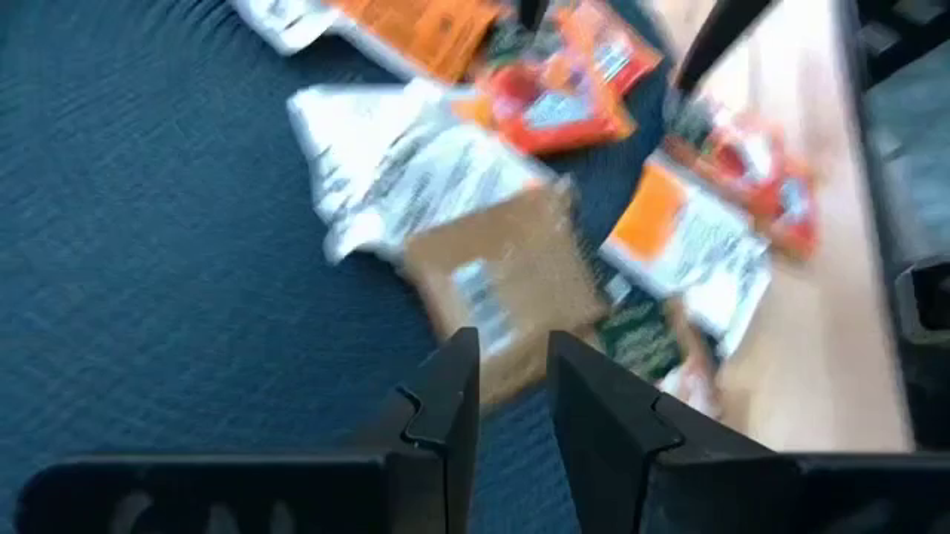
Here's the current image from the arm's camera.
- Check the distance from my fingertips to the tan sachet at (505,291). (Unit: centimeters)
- Roughly 6.8 centimeters
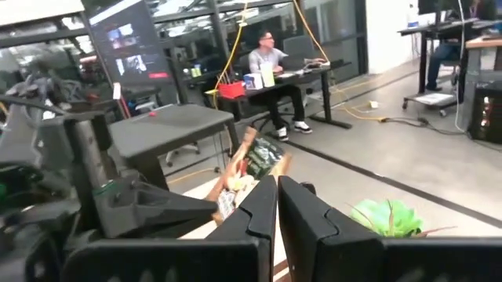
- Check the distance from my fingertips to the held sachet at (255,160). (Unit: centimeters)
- Roughly 7.6 centimeters
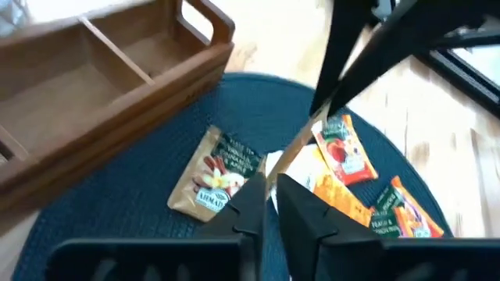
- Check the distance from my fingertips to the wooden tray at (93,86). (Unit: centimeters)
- Roughly 16.7 centimeters
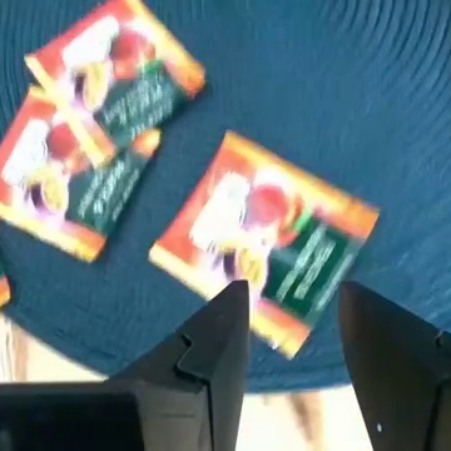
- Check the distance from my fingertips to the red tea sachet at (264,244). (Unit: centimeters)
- Roughly 6.2 centimeters
